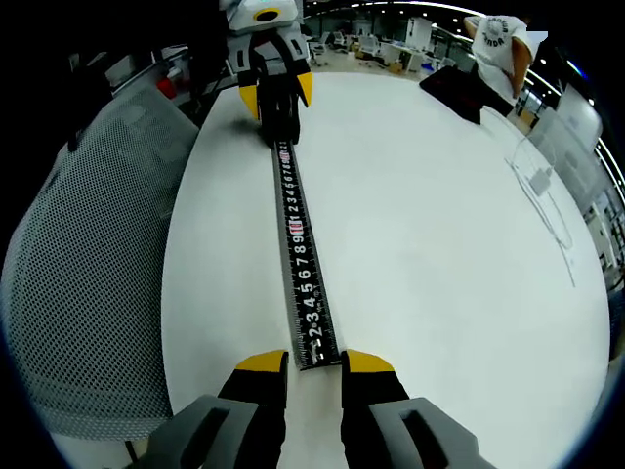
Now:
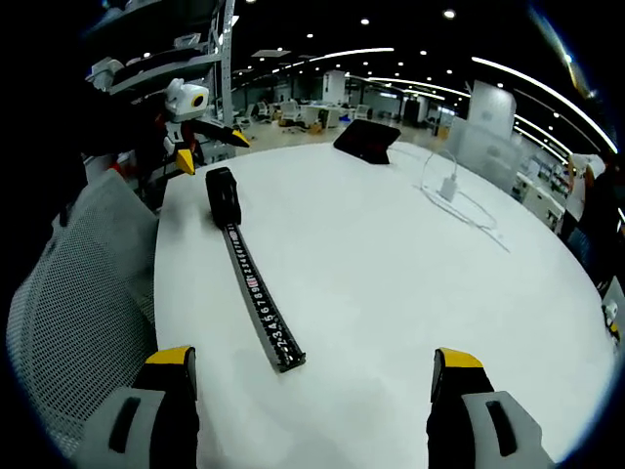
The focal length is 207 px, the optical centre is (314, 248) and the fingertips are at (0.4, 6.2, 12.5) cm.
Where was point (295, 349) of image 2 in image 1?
[332, 347]
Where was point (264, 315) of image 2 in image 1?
[301, 281]
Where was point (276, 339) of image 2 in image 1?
[310, 324]
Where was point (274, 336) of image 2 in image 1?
[308, 319]
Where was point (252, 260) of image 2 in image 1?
[302, 194]
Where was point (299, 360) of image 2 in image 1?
[331, 362]
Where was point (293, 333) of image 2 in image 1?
[334, 320]
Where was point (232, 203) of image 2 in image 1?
[290, 115]
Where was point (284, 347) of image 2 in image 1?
[317, 339]
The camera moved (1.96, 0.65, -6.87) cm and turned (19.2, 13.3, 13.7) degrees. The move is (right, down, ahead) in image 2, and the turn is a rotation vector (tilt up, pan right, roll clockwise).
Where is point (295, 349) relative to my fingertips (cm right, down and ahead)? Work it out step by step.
Same point in image 1: (332, 347)
Lens distortion: small
Corrected for the turn = (332, 347) rotated by (-19.2, -13.3, -13.7) degrees = (321, 448)
Disparity in y = 448 - 349 = 99 px
Pixels from centre = 448 - 248 = 200 px
Depth = (focal length * move down - pixels from centre * move ahead) / disparity = (207 * 0.65 - 200 * (-6.87)) / 99 = (134.55 - (-1374)) / 99 = 1508.55 / 99 = 15.2 cm
Right of the camera: about -1.5 cm
Down from the camera: about 8.1 cm
From the fingertips = (right, down, depth) - fingertips = (-1.5, 8.1, 15.2) - (0.4, 6.2, 12.5) = (-1.9, 1.9, 2.7) cm
Between the fingers? no
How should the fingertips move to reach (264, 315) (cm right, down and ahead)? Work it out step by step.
Same point in image 1: (301, 281)
Lens distortion: small
Corrected for the turn = (301, 281) rotated by (-19.2, -13.3, -13.7) degrees = (265, 371)
Disparity in y = 371 - 315 = 56 px
Pixels from centre = 371 - 248 = 123 px
Depth = (focal length * move down - pixels from centre * move ahead) / disparity = (207 * 0.65 - 123 * (-6.87)) / 56 = (134.55 - (-845.01)) / 56 = 979.56 / 56 = 17.5 cm
Right of the camera: about -4.5 cm
Down from the camera: about 6.0 cm
From the fingertips = (right, down, depth) - fingertips = (-4.5, 6.0, 17.5) - (0.4, 6.2, 12.5) = (-4.9, -0.2, 5.0) cm
Between the fingers? no
